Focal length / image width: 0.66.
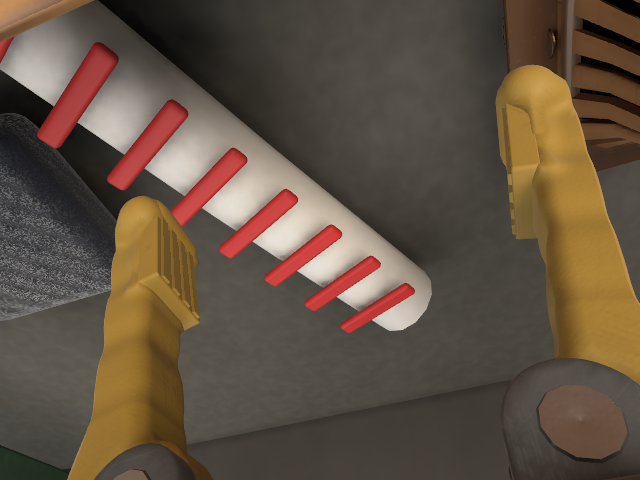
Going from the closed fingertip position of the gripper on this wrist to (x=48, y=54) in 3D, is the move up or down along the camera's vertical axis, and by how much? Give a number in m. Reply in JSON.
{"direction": "up", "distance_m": 0.273}

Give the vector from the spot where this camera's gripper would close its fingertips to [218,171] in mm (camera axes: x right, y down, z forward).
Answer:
(-189, -106, 659)

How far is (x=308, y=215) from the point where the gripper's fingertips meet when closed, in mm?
798

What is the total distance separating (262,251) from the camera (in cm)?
123.2

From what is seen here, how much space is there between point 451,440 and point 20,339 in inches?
62.10

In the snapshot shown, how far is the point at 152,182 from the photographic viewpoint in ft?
3.519

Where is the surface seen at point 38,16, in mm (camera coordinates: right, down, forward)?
(-131, -104, 200)

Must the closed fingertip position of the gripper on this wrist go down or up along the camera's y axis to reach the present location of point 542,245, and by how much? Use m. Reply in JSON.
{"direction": "down", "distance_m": 0.021}

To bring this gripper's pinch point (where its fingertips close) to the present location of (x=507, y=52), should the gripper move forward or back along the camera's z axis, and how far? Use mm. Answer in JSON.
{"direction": "forward", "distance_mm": 635}

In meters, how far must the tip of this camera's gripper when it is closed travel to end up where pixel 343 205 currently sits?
0.924

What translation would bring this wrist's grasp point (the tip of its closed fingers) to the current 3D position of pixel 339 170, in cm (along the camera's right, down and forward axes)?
(4.6, -15.2, 93.1)

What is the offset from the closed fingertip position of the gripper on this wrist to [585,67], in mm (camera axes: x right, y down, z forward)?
(416, -252, 545)

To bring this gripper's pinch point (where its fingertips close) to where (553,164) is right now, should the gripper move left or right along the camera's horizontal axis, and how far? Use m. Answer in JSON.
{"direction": "right", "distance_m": 0.045}

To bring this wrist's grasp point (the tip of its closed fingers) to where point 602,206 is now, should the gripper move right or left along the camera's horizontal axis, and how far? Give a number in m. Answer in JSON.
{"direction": "right", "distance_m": 0.049}

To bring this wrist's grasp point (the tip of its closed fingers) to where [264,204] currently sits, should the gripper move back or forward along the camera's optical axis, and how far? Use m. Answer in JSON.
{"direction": "forward", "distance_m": 0.748}

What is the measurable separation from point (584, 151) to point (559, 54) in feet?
2.711

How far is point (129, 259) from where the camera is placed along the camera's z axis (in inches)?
4.61

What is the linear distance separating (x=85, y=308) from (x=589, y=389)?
1.541m

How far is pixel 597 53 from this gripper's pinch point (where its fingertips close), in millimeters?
701

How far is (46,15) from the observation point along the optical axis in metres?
0.200
